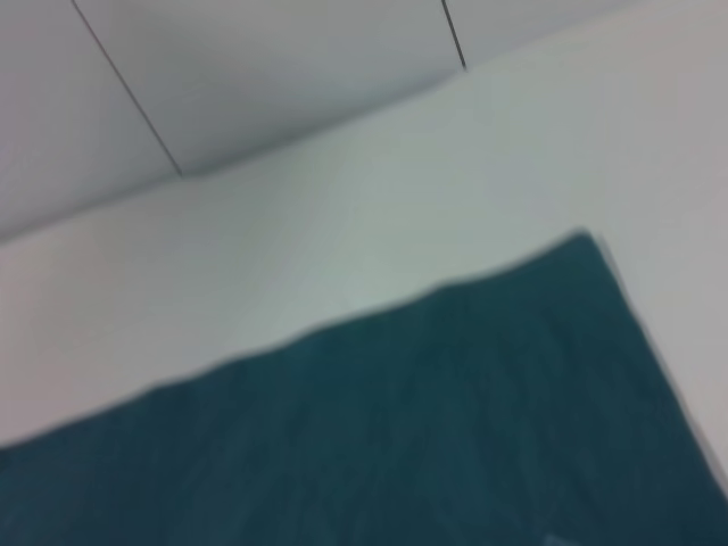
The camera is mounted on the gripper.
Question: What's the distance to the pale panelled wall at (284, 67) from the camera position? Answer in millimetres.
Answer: 824 millimetres

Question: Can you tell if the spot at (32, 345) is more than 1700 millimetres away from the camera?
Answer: no

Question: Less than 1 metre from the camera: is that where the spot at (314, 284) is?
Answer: yes

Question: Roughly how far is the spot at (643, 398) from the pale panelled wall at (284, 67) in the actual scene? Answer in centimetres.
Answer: 60.5 centimetres

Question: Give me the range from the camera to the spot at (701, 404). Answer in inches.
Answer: 13.9 inches

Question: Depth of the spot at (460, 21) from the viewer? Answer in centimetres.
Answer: 78.6 centimetres

